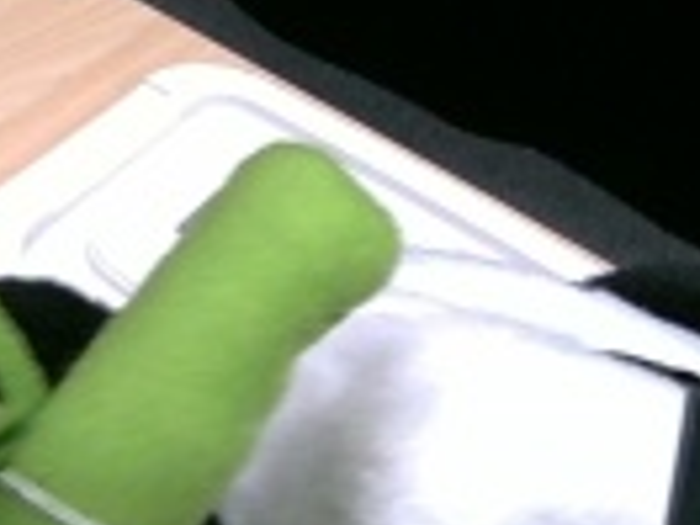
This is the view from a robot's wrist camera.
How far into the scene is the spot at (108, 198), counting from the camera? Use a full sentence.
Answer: Measured from the camera, the spot at (108, 198) is 41.2 cm away.
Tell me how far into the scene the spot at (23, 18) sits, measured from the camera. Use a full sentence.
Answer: The range from the camera to the spot at (23, 18) is 48.5 cm.
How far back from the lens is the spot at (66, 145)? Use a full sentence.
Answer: Seen from the camera, the spot at (66, 145) lies at a depth of 42.2 cm.
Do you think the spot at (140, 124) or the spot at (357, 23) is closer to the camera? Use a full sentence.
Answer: Weighing the spot at (140, 124) against the spot at (357, 23) for camera distance, the nearer is the spot at (140, 124).
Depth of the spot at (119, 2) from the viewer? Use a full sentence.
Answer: From the look of it, the spot at (119, 2) is 51.2 cm from the camera.
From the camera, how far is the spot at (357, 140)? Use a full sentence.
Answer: Relative to the camera, the spot at (357, 140) sits at a depth of 47.5 cm.
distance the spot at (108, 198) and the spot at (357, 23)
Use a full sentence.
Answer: Taking depth into account, the spot at (108, 198) and the spot at (357, 23) are 87.9 cm apart.
